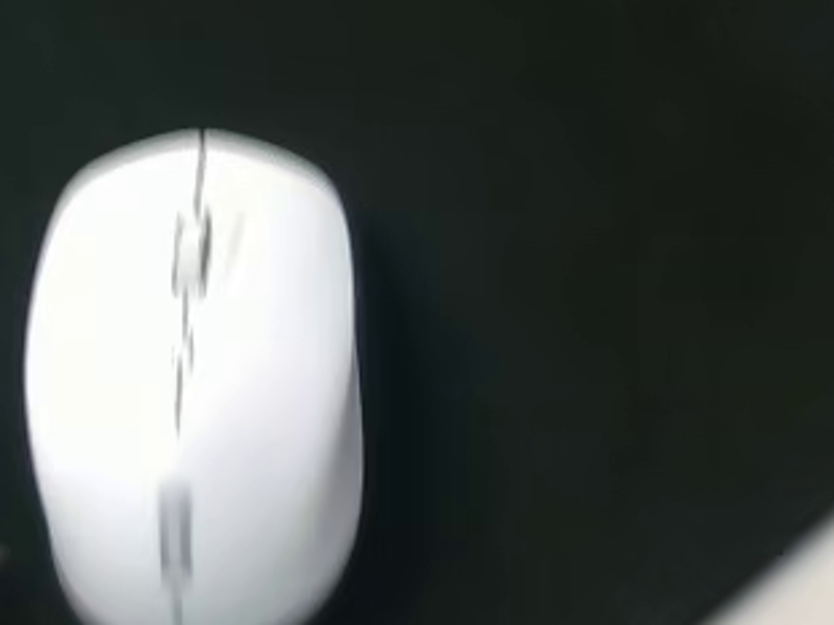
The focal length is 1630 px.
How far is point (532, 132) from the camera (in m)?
0.363
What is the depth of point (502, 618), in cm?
35.5
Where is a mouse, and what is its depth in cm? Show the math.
Position in the image: (197, 398)
Edge pixels: (25, 412), (360, 395)
Apparent size = √((360 - 25)² + (412 - 395)²) = 335 px
Real size ≈ 6.2 cm
Distance from the camera = focal length · real size / apparent size = 1630 · 6.2 / 335 = 30.2 cm
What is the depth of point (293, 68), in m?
0.357
